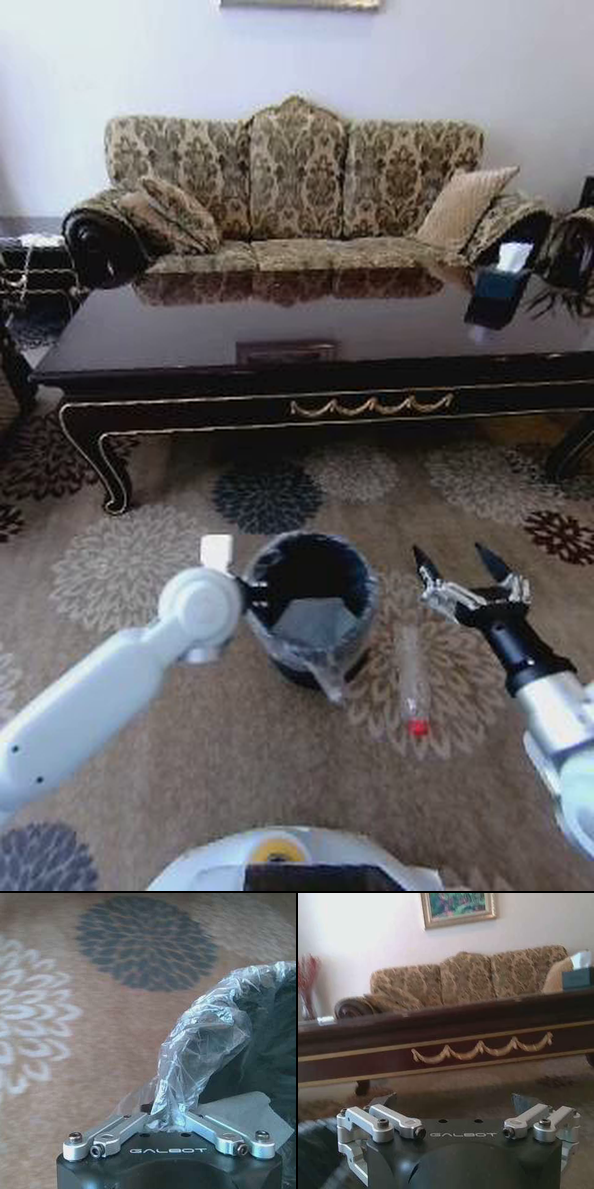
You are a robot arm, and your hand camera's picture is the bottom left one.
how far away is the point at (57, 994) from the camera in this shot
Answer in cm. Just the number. 58.6
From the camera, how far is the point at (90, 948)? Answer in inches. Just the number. 26.7
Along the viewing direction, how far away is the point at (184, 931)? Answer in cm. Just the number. 78.6
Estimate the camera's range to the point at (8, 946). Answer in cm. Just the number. 62.9
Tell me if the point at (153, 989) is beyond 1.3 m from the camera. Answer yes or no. No
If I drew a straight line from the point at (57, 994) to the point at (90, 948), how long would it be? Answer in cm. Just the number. 16.5
